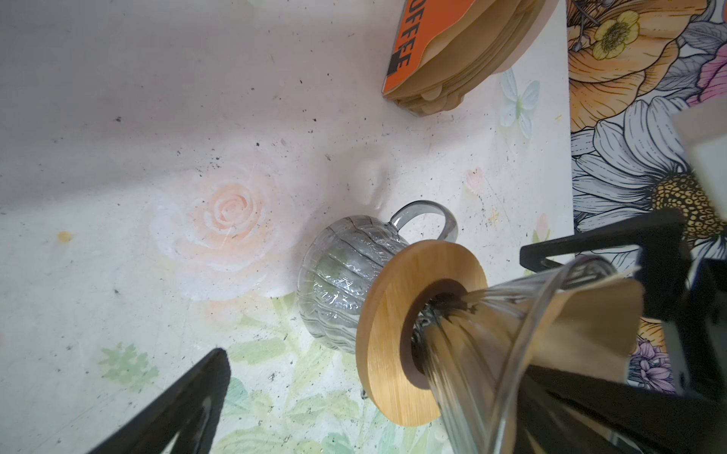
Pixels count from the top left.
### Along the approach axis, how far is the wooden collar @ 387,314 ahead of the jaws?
Looks like 3.3 centimeters.

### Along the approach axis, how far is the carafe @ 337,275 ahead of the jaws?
Looks like 8.2 centimeters.

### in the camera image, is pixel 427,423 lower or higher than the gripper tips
In the camera image, pixel 427,423 appears lower than the gripper tips.

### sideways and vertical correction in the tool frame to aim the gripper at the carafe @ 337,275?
Move 1.0 centimeters to the left and 2.5 centimeters down.

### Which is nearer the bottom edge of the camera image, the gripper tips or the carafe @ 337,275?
The gripper tips are nearer the bottom of the camera image than the carafe @ 337,275.

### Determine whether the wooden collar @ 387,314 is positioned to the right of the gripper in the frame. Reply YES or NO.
YES.

